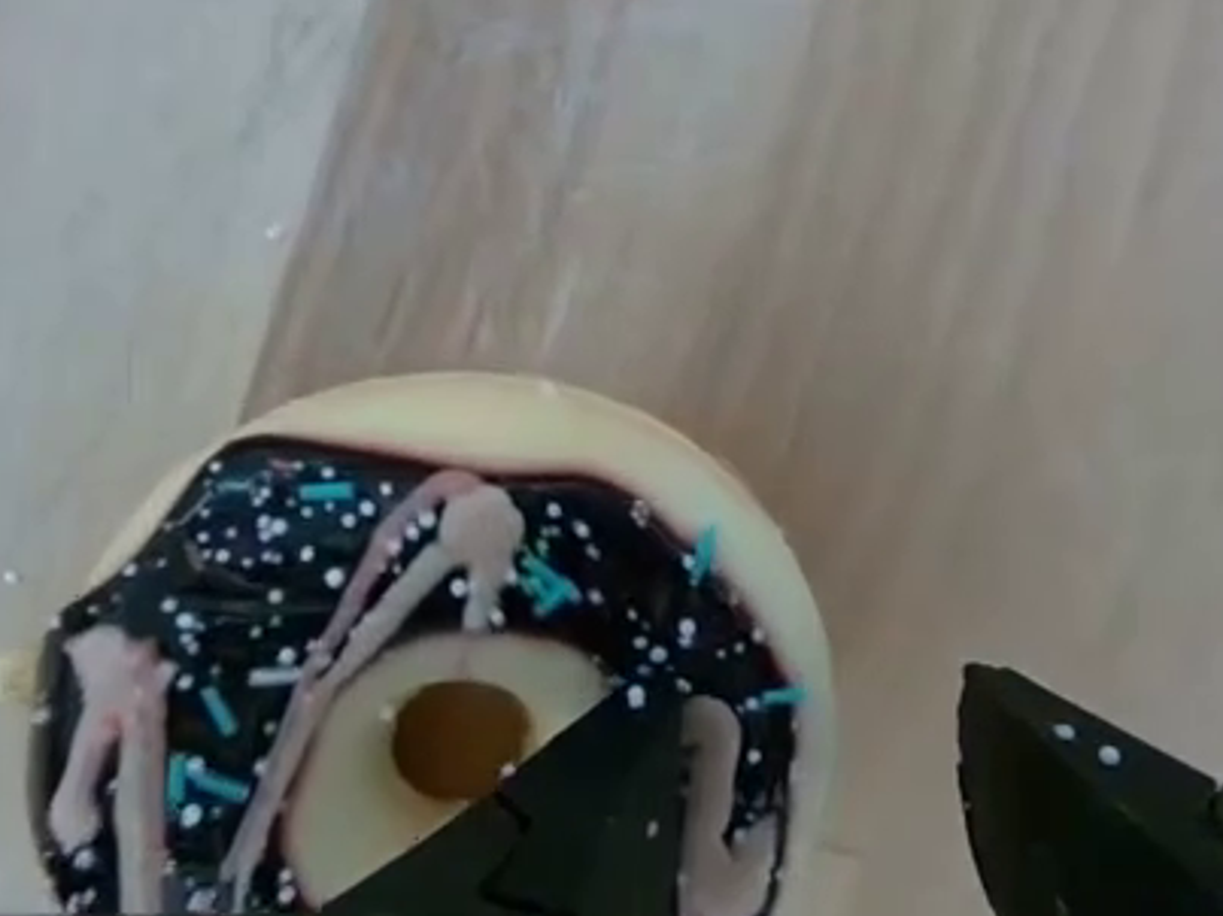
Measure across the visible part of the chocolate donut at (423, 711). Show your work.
Real size ~ 7.4 cm
Edge pixels: (81, 595), (826, 765)
Size in pixels = sqrt((826 - 81)**2 + (765 - 595)**2) = 764 px
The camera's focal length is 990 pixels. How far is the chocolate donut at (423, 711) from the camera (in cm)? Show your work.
Distance from the camera = focal length * real size / size in pixels = 990 * 7.4 / 764 = 9.6 cm
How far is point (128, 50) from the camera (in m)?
0.11
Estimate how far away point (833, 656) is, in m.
0.13
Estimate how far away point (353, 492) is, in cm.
8.4
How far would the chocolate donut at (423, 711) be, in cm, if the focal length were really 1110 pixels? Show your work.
Distance from the camera = focal length * real size / size in pixels = 1110 * 7.4 / 764 = 10.8 cm
